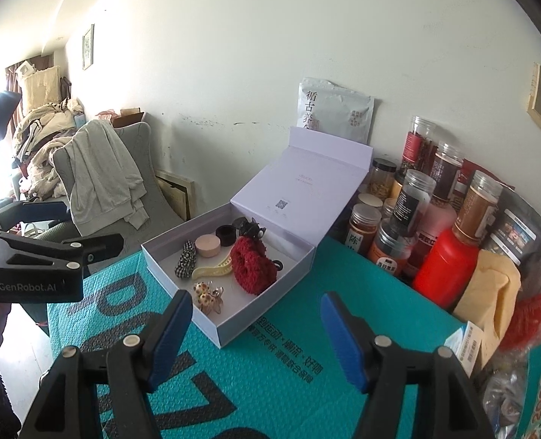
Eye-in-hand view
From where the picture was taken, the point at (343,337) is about 8.3 centimetres away.
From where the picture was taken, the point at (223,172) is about 85.9 centimetres away.
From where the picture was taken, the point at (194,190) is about 100.3 centimetres away.
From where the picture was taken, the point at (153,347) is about 6.6 centimetres away.
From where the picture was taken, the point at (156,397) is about 21.0 centimetres away.
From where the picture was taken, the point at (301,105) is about 56.2 centimetres away.
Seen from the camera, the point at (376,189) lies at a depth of 50.9 centimetres.
